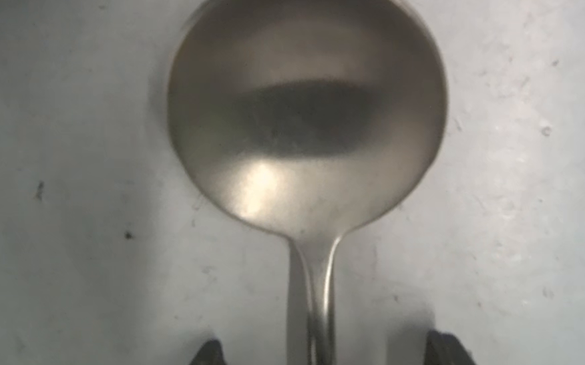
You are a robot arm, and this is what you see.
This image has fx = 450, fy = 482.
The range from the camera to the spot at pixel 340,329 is 100 mm.
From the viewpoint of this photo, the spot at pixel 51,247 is 97 mm away.
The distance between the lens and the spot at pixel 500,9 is 81 mm.
